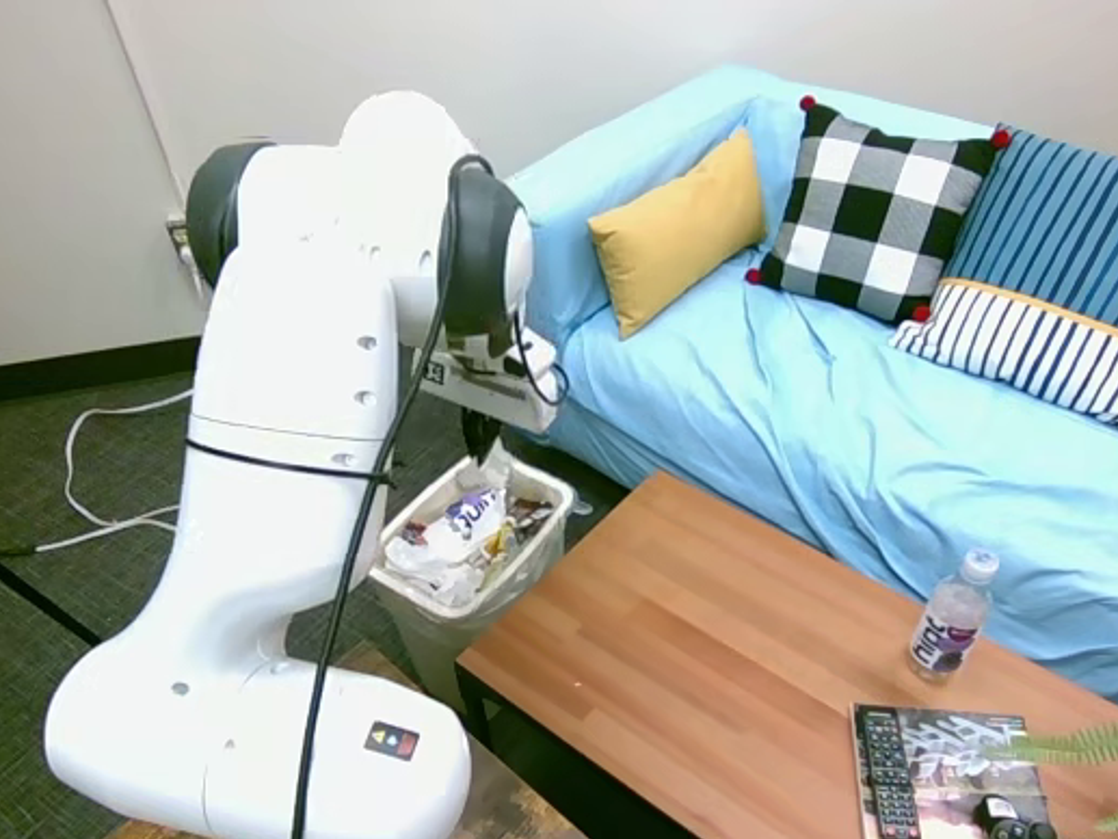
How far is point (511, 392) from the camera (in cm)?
107.3
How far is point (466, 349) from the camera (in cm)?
92.5
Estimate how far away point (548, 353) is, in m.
1.058
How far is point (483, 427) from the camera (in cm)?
113.3
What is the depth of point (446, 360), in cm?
108.7
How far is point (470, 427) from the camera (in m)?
1.144
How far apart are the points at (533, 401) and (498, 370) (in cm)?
5.7
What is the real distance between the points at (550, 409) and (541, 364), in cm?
6.7
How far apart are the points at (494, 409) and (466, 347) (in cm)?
18.2
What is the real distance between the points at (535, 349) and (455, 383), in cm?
12.4
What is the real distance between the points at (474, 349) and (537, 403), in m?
0.150
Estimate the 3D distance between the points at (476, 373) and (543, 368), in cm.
8.7
